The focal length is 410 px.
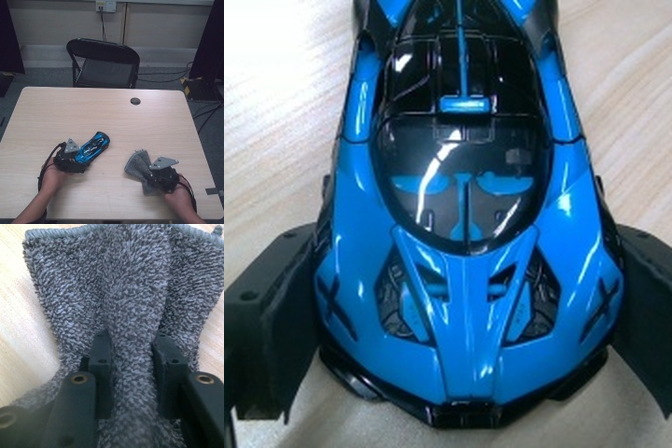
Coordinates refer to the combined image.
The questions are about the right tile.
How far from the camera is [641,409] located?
96mm

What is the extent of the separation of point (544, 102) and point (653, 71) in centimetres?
8.7

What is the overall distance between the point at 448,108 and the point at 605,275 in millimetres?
46

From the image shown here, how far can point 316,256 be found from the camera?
0.080 m

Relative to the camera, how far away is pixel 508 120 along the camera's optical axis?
0.290 feet

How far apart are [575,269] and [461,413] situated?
3.4 cm

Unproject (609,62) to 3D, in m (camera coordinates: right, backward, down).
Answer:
(0.061, -0.158, -0.062)

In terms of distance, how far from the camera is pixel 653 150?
0.137 m

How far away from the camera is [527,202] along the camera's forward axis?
85mm

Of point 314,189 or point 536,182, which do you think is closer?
point 536,182

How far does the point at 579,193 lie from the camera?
87 millimetres

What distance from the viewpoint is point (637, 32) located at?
6.66 inches

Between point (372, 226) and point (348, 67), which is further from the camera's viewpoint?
point (348, 67)

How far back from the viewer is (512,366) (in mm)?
74

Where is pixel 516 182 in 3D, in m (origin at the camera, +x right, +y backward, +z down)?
(0.014, -0.086, -0.009)

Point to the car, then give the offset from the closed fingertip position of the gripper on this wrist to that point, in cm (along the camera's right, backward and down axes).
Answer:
[465, 215], offset (0.1, 3.1, -0.9)

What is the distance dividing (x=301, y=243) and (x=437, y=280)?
0.029 m

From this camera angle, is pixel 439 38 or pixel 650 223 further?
pixel 650 223
